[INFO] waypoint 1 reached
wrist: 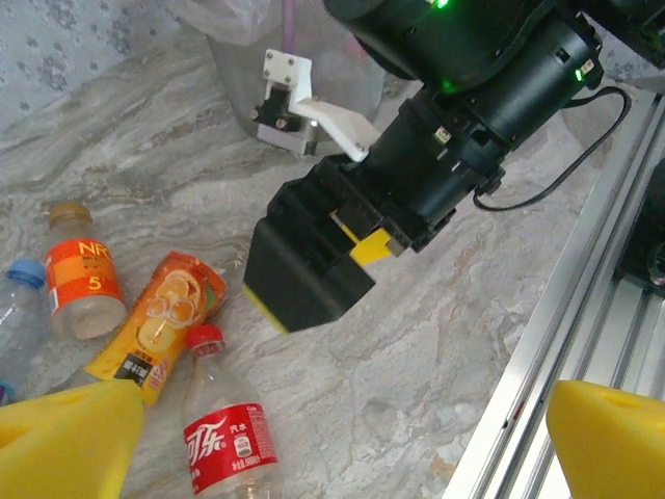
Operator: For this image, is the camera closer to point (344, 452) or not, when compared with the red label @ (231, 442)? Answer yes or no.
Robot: no
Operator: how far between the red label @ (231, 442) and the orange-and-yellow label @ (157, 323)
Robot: about 0.118 meters
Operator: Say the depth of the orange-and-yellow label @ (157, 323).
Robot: about 0.338 meters
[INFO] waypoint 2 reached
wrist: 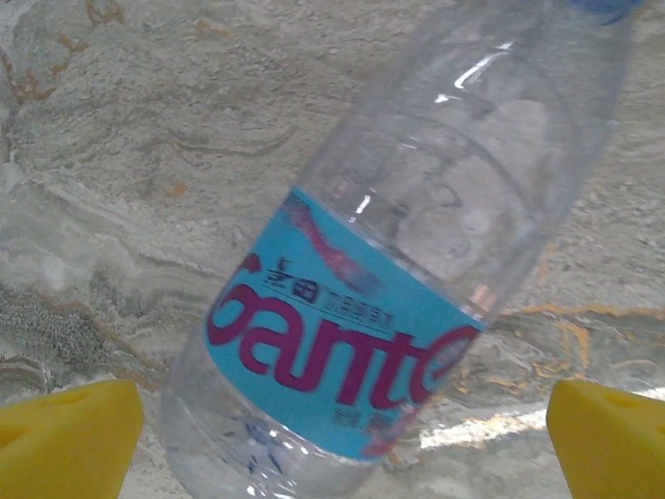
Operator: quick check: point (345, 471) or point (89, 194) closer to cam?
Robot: point (345, 471)
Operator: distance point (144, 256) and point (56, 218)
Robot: about 0.041 meters
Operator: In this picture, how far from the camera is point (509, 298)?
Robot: about 0.161 meters
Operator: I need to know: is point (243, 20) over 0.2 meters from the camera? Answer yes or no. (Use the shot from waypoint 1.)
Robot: yes
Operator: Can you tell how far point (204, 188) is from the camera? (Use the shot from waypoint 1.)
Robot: about 0.496 meters
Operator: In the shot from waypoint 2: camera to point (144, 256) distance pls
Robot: about 0.170 meters
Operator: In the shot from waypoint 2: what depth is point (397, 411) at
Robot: about 0.098 meters
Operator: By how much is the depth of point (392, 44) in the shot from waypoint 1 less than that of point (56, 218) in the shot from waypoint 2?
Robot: 0.030 meters
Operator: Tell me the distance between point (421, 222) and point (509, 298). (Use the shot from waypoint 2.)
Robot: about 0.087 meters
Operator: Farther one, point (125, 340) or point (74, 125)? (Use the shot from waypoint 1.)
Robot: point (74, 125)
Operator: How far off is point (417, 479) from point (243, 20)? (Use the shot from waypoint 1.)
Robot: about 0.407 meters
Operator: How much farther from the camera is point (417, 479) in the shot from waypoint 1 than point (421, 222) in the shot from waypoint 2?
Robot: 0.228 meters
